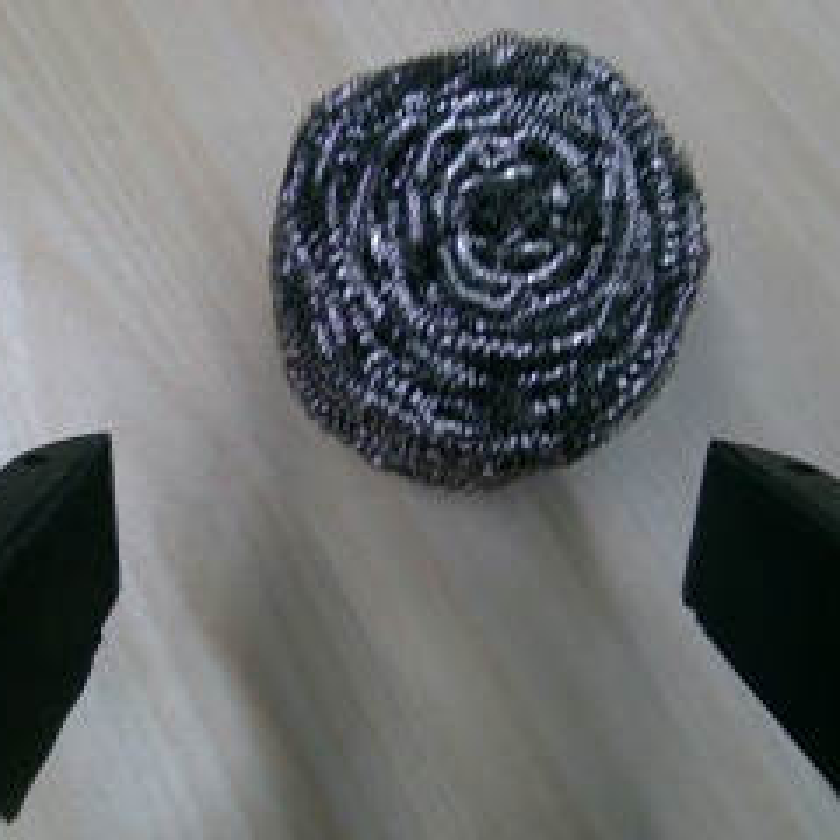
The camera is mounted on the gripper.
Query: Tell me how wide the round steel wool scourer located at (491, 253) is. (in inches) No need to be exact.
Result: about 2 inches
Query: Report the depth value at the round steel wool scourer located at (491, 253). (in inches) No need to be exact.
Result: about 4 inches
